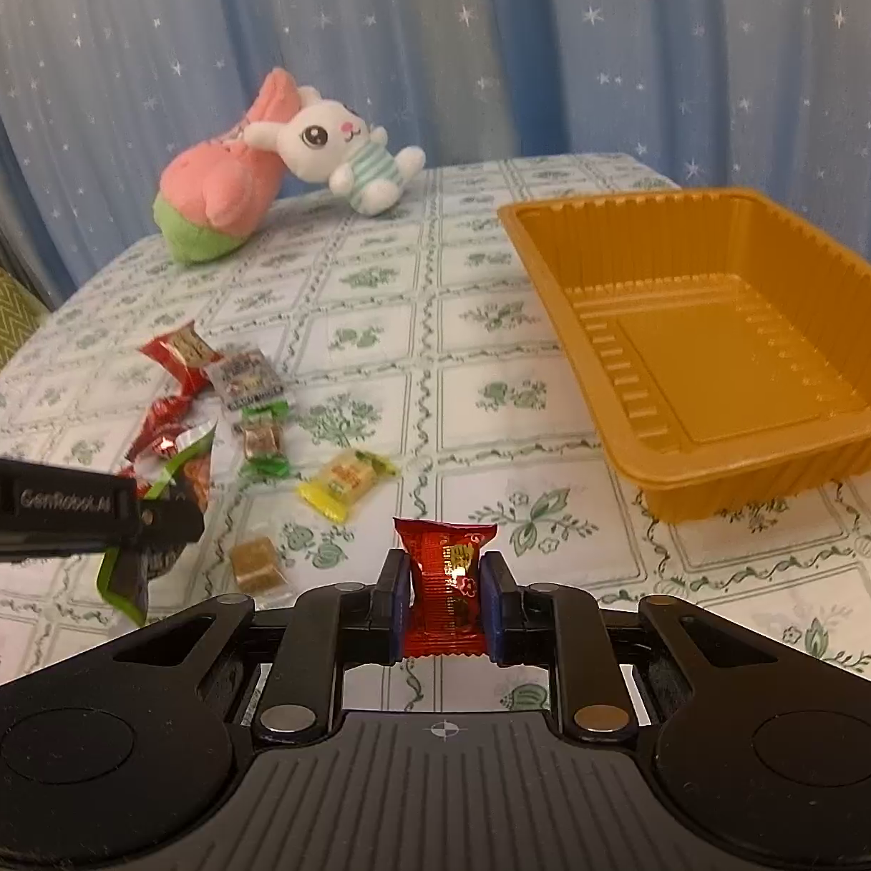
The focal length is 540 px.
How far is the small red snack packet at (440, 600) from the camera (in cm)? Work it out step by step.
Actual size ~ 3.3 cm
Edge pixels: (436, 655), (446, 523)
Size in pixels = sqrt((446 - 436)**2 + (655 - 523)**2) = 132 px
Distance from the camera = focal length * actual size / size in pixels = 540 * 3.3 / 132 = 13.5 cm
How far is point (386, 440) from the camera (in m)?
0.279
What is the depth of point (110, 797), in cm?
3.7
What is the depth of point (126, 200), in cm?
93.5
